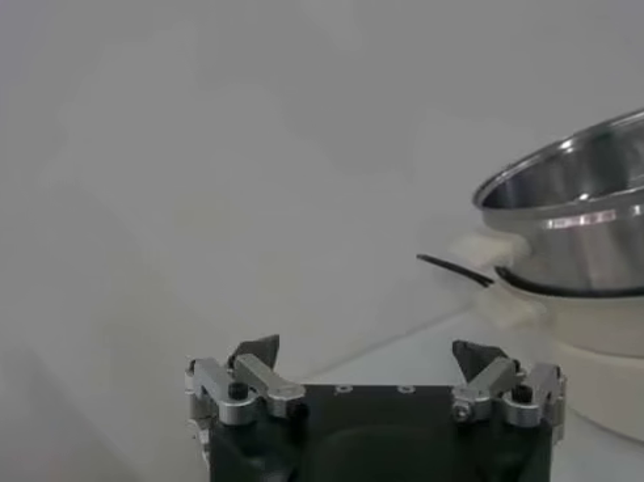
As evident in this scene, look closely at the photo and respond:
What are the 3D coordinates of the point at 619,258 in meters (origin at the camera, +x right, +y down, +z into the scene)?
(0.207, 0.012, 0.287)

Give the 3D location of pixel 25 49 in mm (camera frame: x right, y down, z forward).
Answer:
(-362, -235, 544)

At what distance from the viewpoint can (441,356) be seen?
0.613 metres

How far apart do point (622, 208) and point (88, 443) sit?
0.721 metres

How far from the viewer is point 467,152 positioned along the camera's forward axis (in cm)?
64.5

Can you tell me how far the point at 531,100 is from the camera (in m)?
0.634

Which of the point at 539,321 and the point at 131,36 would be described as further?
the point at 131,36

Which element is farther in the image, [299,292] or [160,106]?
[299,292]

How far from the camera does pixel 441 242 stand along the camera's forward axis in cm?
67.0

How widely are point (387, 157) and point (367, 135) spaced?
0.144 feet

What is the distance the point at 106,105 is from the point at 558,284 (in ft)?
1.844

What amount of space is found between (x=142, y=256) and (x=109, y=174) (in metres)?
0.116

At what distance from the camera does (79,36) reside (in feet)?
1.809

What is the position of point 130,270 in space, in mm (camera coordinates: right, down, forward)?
(-264, 41, 608)

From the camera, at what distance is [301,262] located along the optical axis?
0.646 meters

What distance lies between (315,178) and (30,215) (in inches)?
14.79

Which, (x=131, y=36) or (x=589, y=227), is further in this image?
(x=131, y=36)

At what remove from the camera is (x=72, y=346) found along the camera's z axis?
0.611m

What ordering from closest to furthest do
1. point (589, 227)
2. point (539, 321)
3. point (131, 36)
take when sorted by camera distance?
1. point (589, 227)
2. point (539, 321)
3. point (131, 36)

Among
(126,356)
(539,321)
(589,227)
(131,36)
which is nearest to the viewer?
(589,227)

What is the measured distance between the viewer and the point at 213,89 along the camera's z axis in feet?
1.919

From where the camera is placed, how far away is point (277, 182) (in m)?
0.619

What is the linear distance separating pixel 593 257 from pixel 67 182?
0.601m
